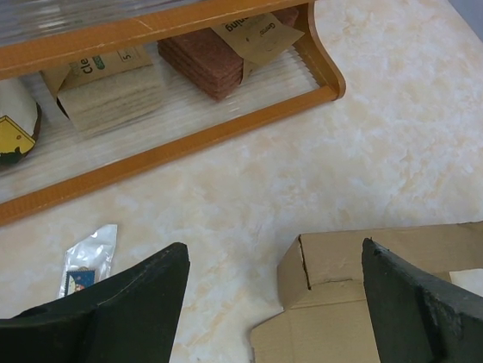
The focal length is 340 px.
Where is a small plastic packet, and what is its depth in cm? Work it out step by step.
Location: (88, 261)
Opposite edges: (65, 257), (110, 265)
Size in the image = √((110 − 65)² + (265 − 257)²) = 46 px
Physical size ≈ 4.6 cm
Depth = focal length × physical size ÷ size in the image = 340 × 4.6 ÷ 46 = 34.0 cm
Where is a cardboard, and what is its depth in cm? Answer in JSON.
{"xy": [315, 352], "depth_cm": 36.4}
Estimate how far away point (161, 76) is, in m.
0.424
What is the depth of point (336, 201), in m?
0.430
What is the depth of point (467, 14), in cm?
61.4
